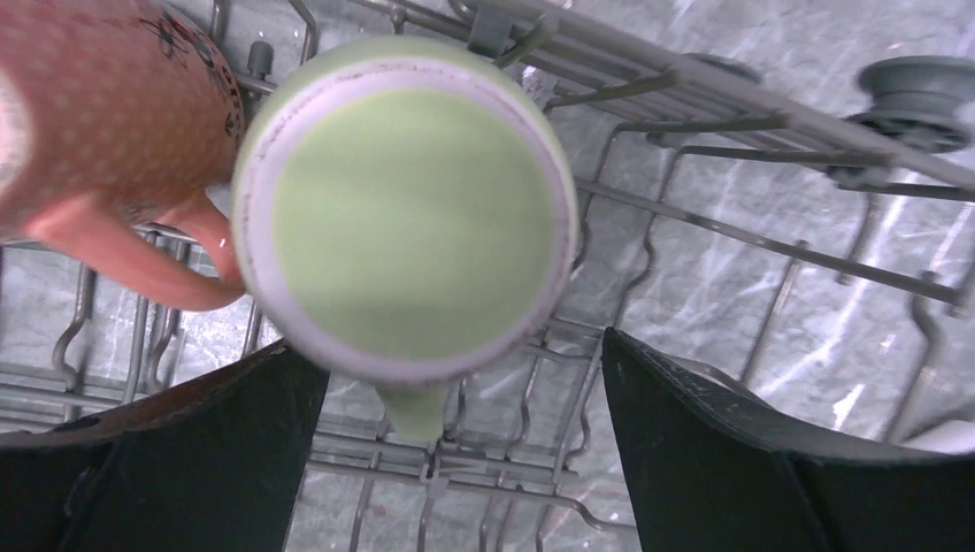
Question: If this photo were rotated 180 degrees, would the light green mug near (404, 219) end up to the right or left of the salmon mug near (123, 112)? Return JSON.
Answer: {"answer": "left"}

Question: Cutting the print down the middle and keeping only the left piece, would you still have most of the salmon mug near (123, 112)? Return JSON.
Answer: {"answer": "yes"}

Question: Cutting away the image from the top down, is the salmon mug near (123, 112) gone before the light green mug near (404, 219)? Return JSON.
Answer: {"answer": "yes"}

